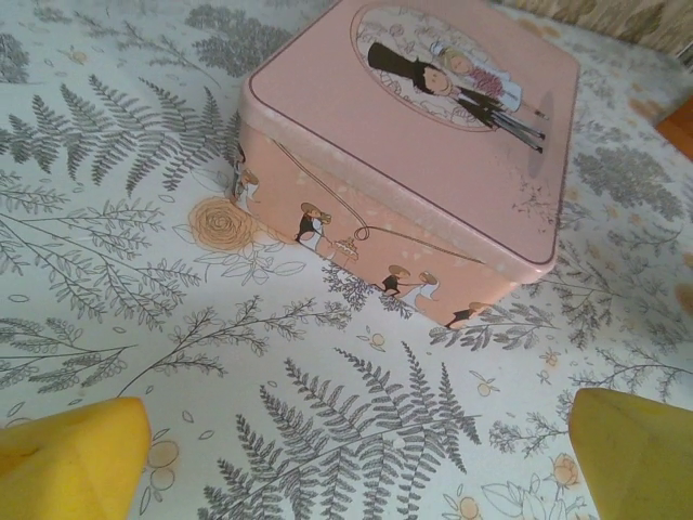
[request] Determine the additional camera distance of pixel 505,387 over pixel 387,168.
[reply] 62 millimeters
[request] Determine the additional camera distance of pixel 377,346 over pixel 528,271.
[reply] 44 millimeters
[request] How far does pixel 505,387 sit from pixel 387,168?
[reply] 160 millimeters
